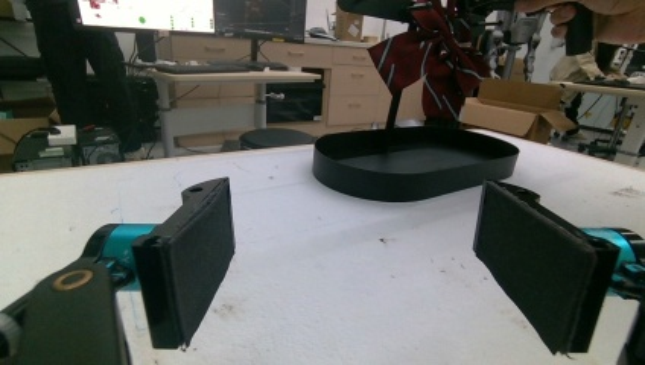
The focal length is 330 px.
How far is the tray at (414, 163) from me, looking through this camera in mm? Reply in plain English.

It's about 455 millimeters away.

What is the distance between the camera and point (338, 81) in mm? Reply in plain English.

Looks like 2350 millimeters.

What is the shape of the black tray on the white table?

An elongated oval with rounded ends

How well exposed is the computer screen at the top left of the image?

The screen is very bright and appears largely washed out to white.

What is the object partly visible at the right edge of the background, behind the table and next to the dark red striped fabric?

An open cardboard box

